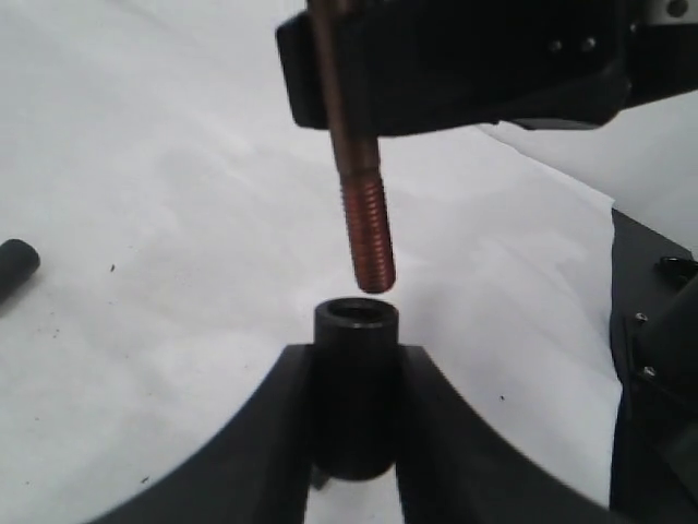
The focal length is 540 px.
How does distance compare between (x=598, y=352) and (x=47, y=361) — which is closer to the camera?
(x=47, y=361)

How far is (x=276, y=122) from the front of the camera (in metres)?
0.47

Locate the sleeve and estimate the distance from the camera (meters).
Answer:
(357, 328), 0.104 meters

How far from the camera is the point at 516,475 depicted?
7.0 centimetres

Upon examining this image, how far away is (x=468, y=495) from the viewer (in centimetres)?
6.5

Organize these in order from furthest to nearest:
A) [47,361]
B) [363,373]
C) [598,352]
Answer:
[598,352]
[47,361]
[363,373]

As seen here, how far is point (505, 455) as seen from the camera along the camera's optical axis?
75 millimetres

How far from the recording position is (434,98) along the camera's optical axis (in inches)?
4.71

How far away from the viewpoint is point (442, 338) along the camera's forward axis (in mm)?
321

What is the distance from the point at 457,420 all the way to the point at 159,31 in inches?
20.89

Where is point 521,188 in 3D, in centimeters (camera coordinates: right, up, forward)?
(17.8, 5.2, 55.9)

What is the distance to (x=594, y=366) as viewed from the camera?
35.8 cm

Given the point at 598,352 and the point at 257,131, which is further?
the point at 257,131

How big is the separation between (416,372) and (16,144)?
303mm

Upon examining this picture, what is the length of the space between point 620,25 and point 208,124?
0.35 metres

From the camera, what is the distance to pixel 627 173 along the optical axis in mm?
630

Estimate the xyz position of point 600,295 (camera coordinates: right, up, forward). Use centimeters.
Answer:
(20.3, -4.6, 44.0)

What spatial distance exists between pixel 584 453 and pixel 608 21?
260 millimetres
